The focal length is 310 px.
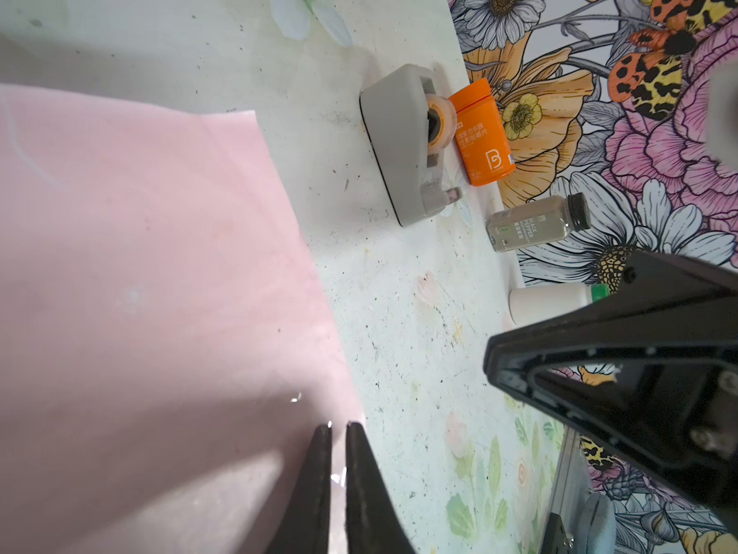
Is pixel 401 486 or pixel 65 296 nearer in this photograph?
pixel 65 296

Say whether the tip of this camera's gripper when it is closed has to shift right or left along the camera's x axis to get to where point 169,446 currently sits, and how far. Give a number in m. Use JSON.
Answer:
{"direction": "left", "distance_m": 0.033}

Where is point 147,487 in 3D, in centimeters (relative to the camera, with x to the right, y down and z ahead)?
(-4.5, 4.0, 6.1)

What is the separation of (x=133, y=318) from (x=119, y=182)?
30 millimetres

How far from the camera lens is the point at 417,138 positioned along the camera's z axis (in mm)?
252

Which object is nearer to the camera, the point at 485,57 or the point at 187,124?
the point at 187,124

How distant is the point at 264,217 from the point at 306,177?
0.12 m

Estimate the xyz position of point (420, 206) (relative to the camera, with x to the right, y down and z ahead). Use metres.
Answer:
(0.043, -0.058, 0.272)

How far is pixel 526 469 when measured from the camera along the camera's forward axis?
1.372 ft

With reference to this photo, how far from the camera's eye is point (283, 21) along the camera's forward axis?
0.703ft

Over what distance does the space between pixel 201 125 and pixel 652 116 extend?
22.96 inches

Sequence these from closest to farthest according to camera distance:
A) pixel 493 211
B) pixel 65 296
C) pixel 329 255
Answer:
pixel 65 296, pixel 329 255, pixel 493 211

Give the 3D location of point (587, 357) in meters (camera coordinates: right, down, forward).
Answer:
(0.076, 0.026, 0.118)

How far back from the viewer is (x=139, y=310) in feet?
0.21

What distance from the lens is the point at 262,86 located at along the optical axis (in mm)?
192

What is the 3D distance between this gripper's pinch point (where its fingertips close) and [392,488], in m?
0.17

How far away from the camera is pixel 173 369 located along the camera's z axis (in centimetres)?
6.7

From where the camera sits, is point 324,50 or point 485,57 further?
point 485,57

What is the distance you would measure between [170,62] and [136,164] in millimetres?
121

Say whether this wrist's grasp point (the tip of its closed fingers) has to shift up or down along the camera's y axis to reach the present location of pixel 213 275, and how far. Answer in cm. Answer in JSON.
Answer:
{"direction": "up", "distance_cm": 4.8}

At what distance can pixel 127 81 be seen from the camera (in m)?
0.13

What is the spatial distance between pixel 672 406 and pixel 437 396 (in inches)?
7.33

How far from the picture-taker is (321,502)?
0.07 metres

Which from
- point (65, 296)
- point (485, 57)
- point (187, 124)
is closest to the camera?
point (65, 296)

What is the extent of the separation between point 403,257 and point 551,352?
17.5 centimetres

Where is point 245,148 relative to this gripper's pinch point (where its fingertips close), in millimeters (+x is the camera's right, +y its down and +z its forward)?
(-31, -87, 3)

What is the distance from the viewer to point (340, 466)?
0.10 m
